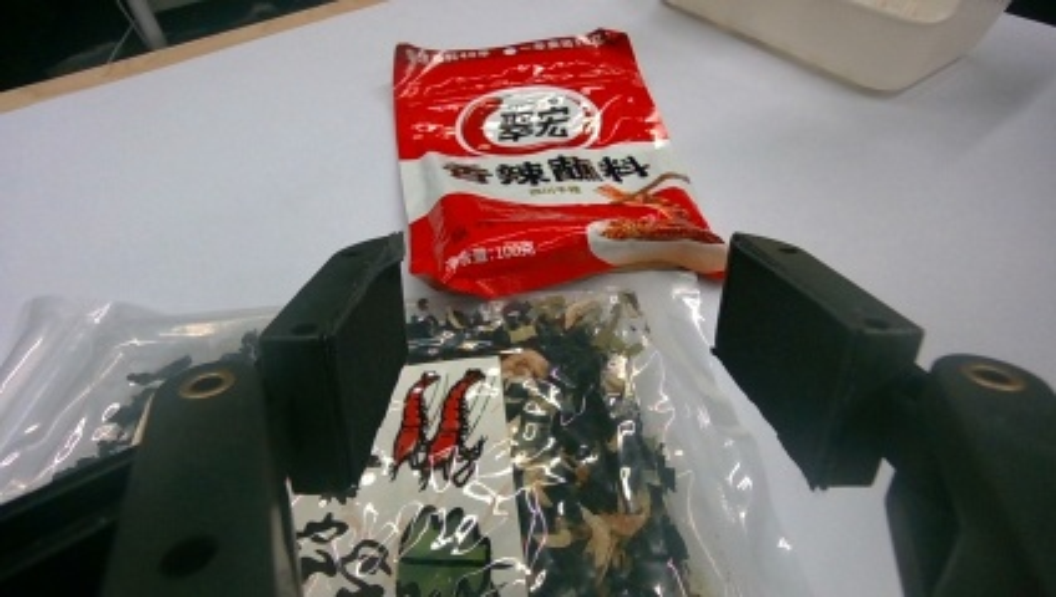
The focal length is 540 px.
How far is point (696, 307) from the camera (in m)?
0.23
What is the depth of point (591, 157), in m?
0.30
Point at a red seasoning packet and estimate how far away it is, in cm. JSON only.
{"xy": [549, 195], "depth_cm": 26.8}
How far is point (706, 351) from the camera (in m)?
0.22
